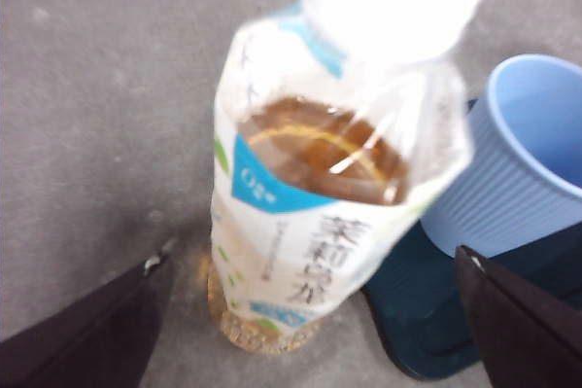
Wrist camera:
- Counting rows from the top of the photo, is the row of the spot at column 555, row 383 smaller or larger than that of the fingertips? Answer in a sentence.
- The row number is larger for the spot at column 555, row 383.
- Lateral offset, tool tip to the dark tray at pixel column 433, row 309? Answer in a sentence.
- The off-center distance of the dark tray at pixel column 433, row 309 from the gripper centerline is 6.7 cm to the right.
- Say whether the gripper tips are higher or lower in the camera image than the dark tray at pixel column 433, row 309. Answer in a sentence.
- In the camera image, the gripper tips appear higher than the dark tray at pixel column 433, row 309.
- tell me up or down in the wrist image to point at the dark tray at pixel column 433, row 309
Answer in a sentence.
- The gripper, to aim squarely at the dark tray at pixel column 433, row 309, must move in the image down.
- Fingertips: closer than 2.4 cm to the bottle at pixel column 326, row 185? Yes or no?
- No
